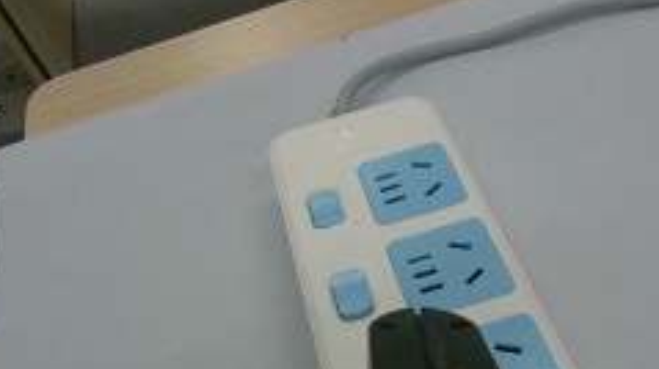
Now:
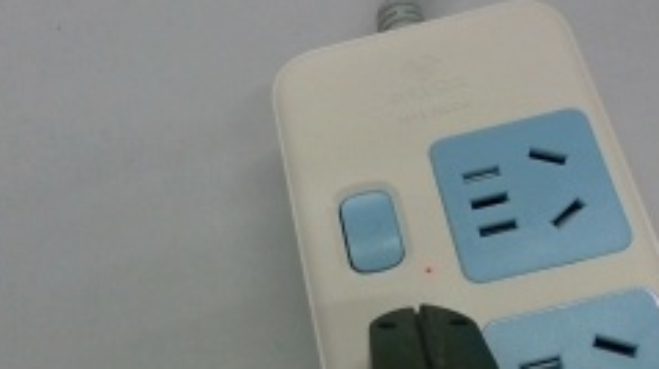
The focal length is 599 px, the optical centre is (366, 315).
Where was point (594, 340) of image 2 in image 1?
[448, 244]
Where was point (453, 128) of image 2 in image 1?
[370, 157]
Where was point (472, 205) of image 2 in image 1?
[380, 190]
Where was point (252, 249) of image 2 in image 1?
[259, 249]
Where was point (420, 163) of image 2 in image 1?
[352, 176]
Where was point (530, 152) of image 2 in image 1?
[412, 163]
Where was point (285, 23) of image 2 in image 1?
[277, 131]
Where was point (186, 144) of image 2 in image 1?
[217, 199]
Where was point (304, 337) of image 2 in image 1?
[292, 292]
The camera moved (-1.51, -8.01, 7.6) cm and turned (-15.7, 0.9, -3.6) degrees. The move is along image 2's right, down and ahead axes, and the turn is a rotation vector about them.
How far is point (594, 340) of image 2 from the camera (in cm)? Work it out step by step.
In image 1: (448, 244)
Lens distortion: small
Without the rotation = (448, 244) rotated by (15.7, -0.9, 3.6) degrees = (454, 73)
Disparity in y = 73 - 340 = -267 px
Pixels from centre = 73 - 315 = -242 px
Depth = (focal length * move down - pixels from centre * move ahead) / disparity = (599 * (-8.01) - (-242) * 7.6) / (-267) = (-4797.99 - (-1839.2)) / (-267) = -2958.79 / (-267) = 11.1 cm
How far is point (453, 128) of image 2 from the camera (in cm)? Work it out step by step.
In image 1: (370, 157)
Lens distortion: small
Without the rotation = (370, 157) rotated by (15.7, -0.9, 3.6) degrees = (377, -37)
Disparity in y = -37 - 128 = -165 px
Pixels from centre = -37 - 315 = -352 px
Depth = (focal length * move down - pixels from centre * move ahead) / disparity = (599 * (-8.01) - (-352) * 7.6) / (-165) = (-4797.99 - (-2675.2)) / (-165) = -2122.79 / (-165) = 12.9 cm
